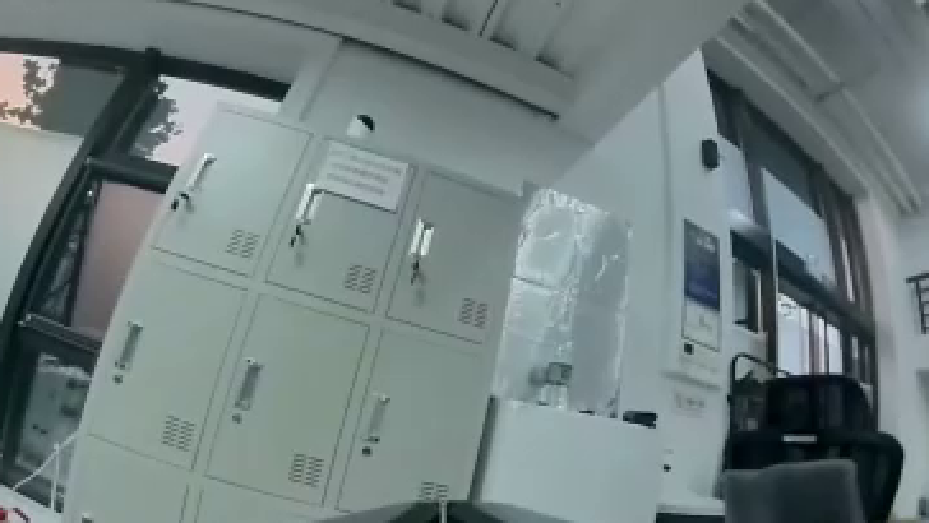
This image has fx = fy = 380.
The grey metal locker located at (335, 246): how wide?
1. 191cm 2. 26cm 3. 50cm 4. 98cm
2. 26cm
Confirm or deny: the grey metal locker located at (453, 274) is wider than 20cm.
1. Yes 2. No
1. Yes
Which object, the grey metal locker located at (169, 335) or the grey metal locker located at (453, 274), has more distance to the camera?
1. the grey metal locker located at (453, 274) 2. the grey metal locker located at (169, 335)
1. the grey metal locker located at (453, 274)
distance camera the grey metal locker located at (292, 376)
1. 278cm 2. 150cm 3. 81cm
3. 81cm
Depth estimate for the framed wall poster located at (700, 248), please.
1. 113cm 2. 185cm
2. 185cm
